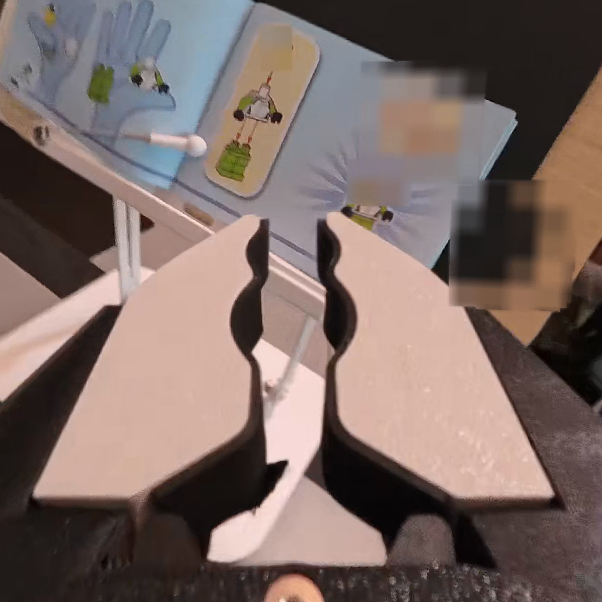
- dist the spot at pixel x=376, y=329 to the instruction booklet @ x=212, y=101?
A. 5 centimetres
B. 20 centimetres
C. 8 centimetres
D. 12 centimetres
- B
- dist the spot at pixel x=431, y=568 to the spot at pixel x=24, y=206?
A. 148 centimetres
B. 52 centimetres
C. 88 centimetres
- B
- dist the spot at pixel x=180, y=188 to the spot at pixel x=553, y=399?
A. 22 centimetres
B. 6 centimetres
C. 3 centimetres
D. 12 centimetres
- A
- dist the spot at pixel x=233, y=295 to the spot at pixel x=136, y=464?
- 4 centimetres
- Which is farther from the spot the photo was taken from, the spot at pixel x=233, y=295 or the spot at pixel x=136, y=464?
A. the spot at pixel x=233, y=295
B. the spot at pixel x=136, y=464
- A
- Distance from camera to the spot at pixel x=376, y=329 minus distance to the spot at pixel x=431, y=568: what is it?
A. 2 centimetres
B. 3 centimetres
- B
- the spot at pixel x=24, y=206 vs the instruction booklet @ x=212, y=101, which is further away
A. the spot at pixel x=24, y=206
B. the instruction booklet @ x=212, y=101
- A
